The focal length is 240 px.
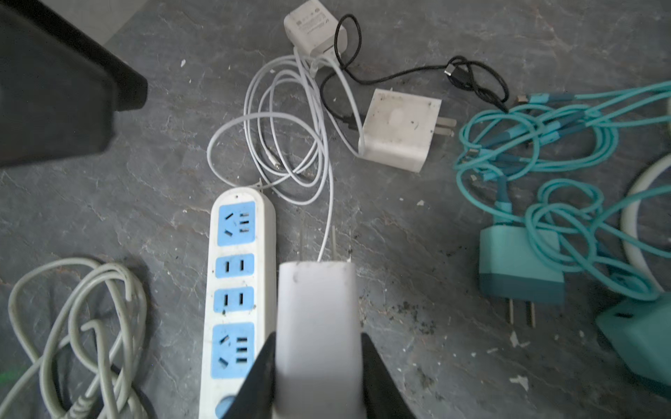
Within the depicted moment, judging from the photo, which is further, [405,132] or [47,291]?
[47,291]

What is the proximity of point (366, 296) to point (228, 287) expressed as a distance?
0.11m

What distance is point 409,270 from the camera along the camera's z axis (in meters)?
0.19

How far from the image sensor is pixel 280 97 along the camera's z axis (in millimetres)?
262

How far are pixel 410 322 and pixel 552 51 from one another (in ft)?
0.87

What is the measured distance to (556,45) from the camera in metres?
0.22

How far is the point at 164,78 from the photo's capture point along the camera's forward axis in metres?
0.30

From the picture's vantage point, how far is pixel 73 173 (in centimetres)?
29.0

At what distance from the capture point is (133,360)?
0.21 metres

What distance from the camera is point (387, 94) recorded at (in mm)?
203

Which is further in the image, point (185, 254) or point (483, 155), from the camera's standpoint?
point (185, 254)

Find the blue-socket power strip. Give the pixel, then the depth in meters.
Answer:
(239, 283), 0.186 meters

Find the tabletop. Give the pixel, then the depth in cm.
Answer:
[418,236], 19.7 cm

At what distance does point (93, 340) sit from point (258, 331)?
187 millimetres

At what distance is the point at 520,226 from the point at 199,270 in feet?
0.90

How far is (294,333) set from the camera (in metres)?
0.07

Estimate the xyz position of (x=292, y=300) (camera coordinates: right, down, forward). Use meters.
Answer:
(-0.009, 0.028, 0.076)

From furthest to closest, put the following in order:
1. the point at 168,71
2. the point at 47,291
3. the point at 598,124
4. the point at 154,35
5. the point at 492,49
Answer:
the point at 154,35, the point at 168,71, the point at 47,291, the point at 492,49, the point at 598,124

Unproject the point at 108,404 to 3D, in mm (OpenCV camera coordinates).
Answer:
(-163, 141, 179)
